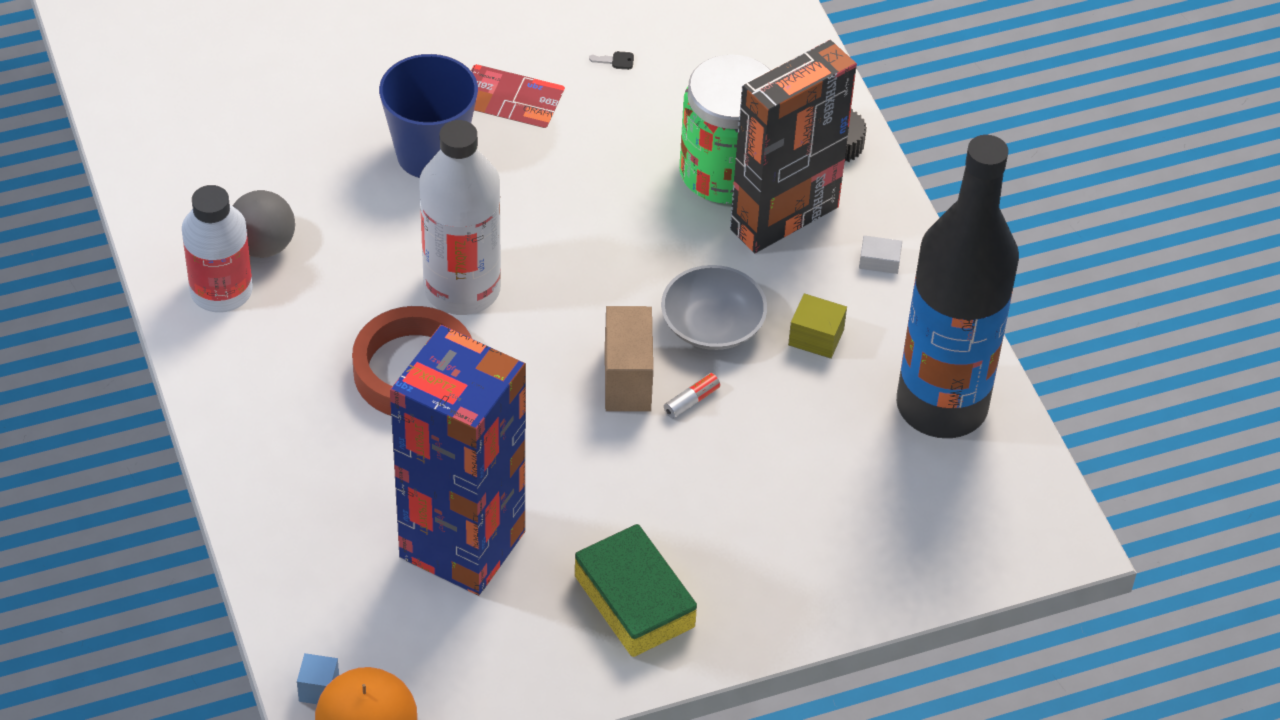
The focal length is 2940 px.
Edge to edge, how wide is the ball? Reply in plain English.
roughly 0.04 m
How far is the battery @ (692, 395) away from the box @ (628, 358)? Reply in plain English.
0.07 m
